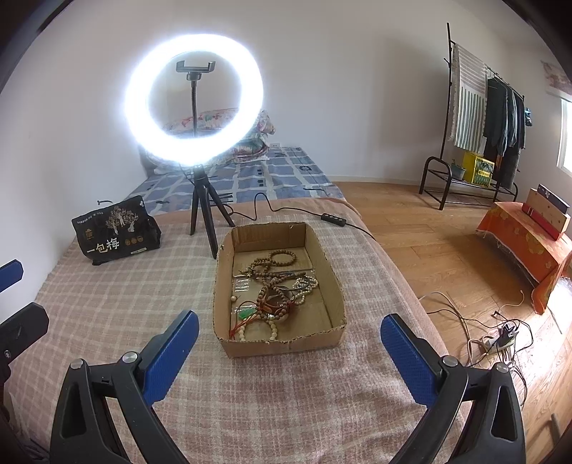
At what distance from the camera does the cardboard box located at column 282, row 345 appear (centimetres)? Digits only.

25.0

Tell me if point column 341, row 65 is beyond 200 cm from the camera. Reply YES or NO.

NO

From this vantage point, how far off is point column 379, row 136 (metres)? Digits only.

1.599

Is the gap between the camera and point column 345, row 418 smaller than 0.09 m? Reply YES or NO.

NO

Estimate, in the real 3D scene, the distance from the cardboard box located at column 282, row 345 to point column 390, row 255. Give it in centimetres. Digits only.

91.1

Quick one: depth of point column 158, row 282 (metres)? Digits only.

0.397

